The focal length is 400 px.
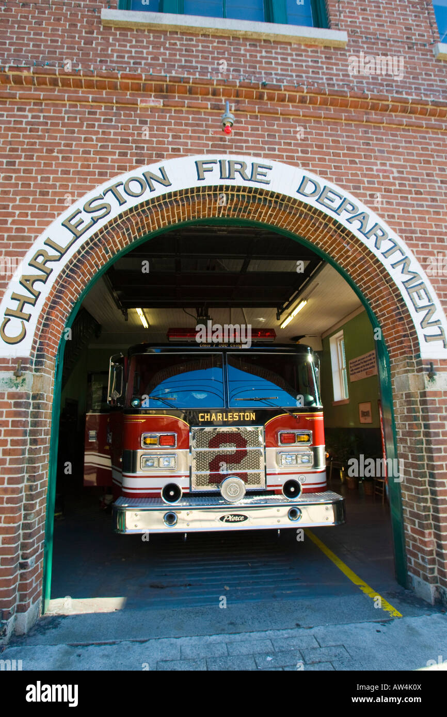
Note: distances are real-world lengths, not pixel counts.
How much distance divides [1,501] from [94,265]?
2.47 metres

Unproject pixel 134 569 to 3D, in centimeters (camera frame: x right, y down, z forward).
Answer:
(-112, 268, 513)

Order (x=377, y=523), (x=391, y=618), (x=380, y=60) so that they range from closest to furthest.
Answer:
(x=391, y=618) → (x=380, y=60) → (x=377, y=523)

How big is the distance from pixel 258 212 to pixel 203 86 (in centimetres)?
154

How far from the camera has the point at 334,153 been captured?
4809 mm

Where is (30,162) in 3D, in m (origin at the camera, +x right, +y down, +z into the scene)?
(-2.05, -2.08, 4.29)

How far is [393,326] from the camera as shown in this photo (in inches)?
183

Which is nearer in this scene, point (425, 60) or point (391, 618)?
point (391, 618)

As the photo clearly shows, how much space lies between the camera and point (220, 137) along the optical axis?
462 cm

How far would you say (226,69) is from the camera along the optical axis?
4.82 m

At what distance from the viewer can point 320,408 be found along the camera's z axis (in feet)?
17.7

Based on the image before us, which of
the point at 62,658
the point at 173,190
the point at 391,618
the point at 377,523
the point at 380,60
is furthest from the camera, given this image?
the point at 377,523

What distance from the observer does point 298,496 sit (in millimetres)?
4824

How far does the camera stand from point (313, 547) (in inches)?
235

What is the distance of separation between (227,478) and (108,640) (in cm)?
188

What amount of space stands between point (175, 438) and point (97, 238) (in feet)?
8.24

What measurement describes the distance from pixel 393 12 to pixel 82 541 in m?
8.72

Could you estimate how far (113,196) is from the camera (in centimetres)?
428

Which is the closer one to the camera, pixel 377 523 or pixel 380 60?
pixel 380 60

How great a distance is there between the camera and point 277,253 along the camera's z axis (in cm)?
802

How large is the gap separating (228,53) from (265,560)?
6440mm

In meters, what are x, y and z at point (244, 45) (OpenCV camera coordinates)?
(0.26, -3.83, 4.95)
